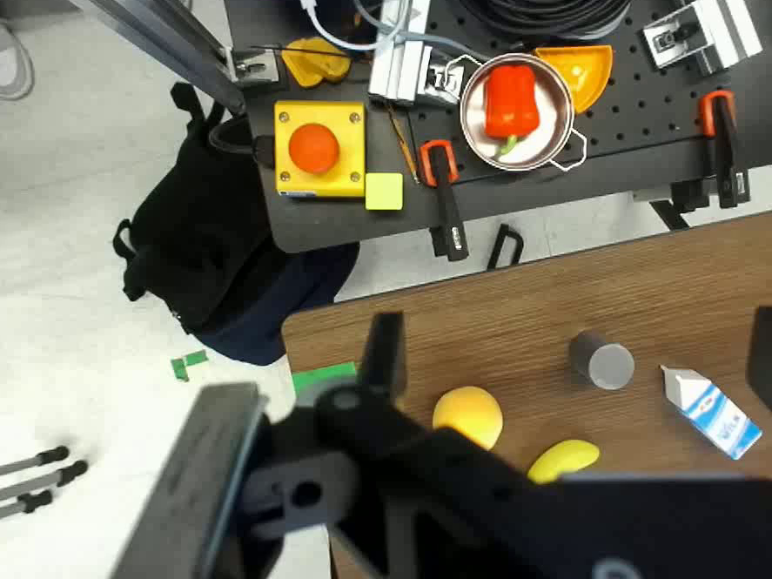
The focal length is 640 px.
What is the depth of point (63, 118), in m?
1.259
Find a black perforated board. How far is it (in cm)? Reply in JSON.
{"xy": [647, 111], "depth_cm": 61.0}
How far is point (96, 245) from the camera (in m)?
1.286
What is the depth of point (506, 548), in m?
0.074
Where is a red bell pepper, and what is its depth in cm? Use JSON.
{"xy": [511, 102], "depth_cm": 55.4}
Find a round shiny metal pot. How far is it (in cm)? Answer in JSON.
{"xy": [556, 122], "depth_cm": 58.1}
